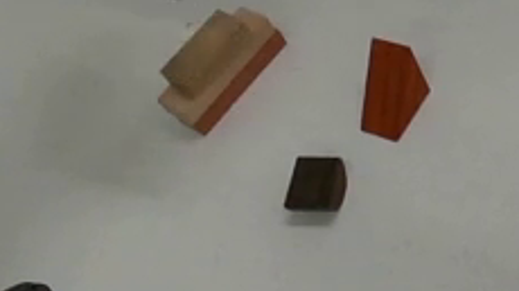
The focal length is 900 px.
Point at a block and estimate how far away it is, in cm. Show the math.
Pixel: (396, 86)
Endpoints: (390, 138), (402, 46)
Apparent size = √((402 - 390)² + (138 - 46)²) = 93 px
True size ≈ 5.6 cm
Depth = focal length × true size / apparent size = 900 × 5.6 / 93 = 54.2 cm
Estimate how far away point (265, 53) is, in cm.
61.4
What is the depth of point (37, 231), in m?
0.618
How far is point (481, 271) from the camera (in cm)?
47.3
